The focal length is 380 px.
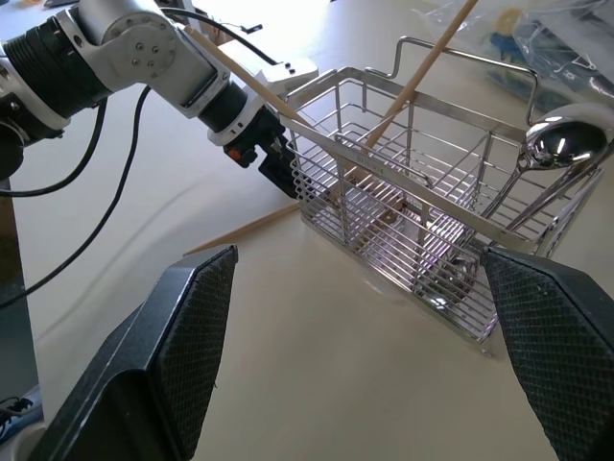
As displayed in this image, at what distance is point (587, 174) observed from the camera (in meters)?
0.219

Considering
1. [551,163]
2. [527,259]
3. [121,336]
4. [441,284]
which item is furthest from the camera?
[441,284]

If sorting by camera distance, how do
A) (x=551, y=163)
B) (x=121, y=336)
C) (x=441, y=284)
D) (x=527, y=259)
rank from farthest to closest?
(x=441, y=284), (x=551, y=163), (x=527, y=259), (x=121, y=336)

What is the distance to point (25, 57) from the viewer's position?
24.9 centimetres

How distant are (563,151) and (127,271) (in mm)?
383

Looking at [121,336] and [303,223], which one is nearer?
[121,336]

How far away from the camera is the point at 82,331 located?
34.8 centimetres

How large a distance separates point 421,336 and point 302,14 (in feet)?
2.333

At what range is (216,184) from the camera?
0.456 m

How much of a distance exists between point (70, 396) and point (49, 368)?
34.7cm

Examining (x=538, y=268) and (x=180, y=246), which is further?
(x=180, y=246)

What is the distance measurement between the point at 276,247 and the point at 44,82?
9.06 inches

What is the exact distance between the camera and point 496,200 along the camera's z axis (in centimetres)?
25.0

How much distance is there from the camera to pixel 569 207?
0.741ft

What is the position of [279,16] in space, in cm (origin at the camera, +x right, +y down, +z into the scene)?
(-4.6, -44.2, 77.9)

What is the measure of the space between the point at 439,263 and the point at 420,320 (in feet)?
0.165

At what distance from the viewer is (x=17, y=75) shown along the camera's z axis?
0.251m

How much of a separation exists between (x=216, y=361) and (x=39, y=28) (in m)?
0.283

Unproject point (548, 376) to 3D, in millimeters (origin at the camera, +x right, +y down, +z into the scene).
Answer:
(47, 28, 72)

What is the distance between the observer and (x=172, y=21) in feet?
0.892

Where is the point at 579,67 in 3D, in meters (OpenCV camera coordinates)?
(0.311, -0.182, 0.419)

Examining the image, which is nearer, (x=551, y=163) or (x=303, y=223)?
(x=551, y=163)

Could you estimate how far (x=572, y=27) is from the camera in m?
0.440
